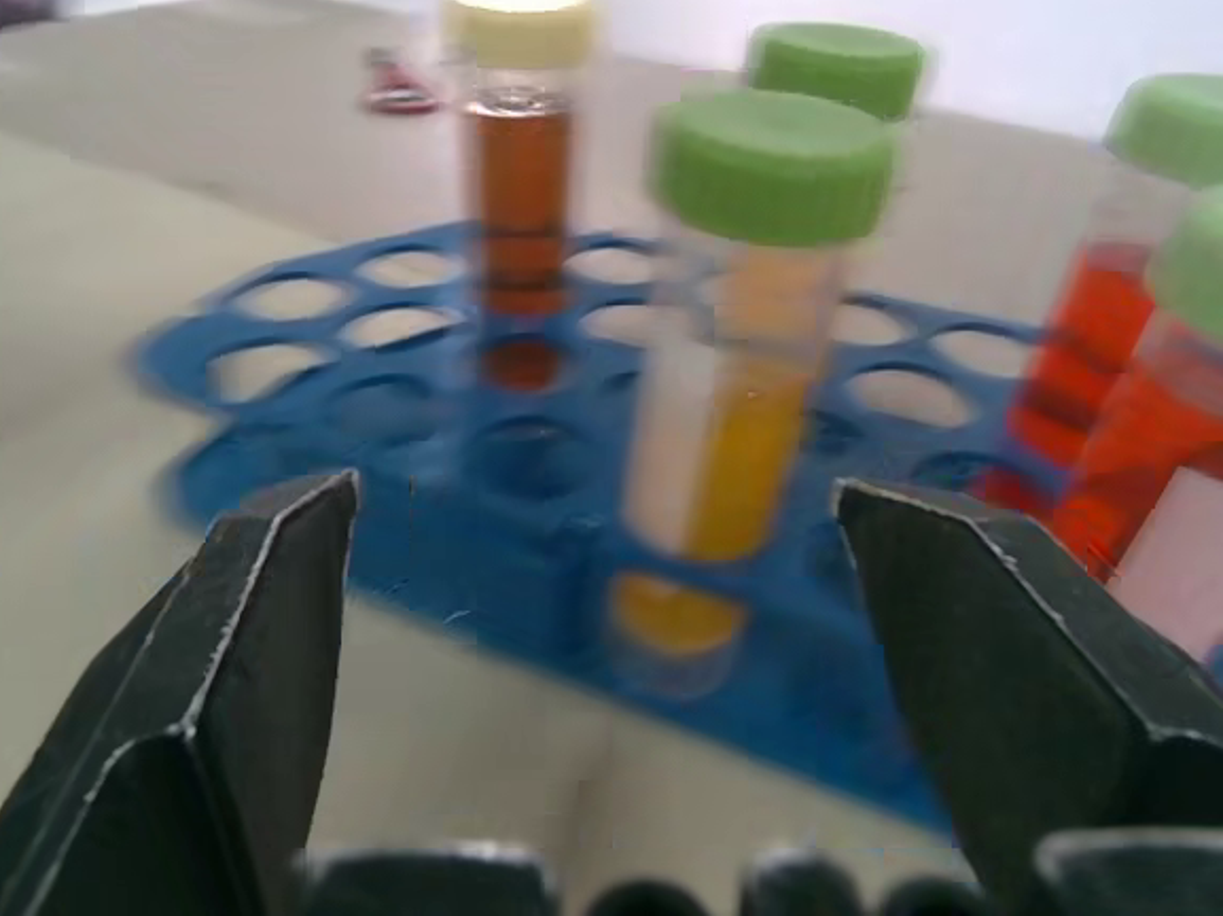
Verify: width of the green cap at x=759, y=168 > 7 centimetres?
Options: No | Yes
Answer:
No
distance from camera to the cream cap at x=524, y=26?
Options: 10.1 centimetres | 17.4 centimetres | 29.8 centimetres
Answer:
17.4 centimetres
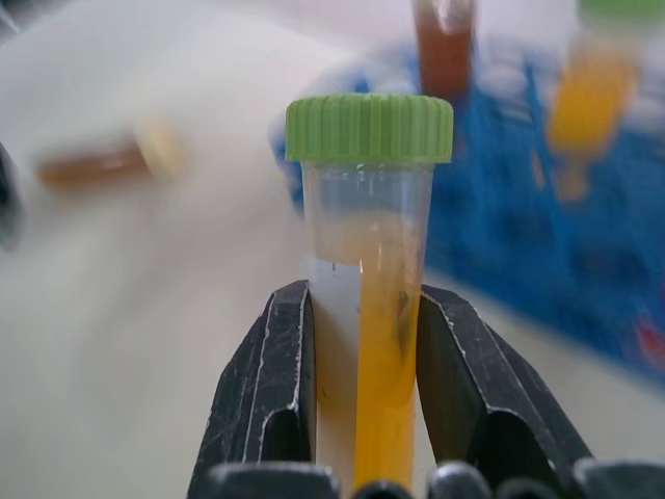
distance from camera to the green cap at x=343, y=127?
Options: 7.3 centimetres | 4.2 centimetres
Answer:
7.3 centimetres
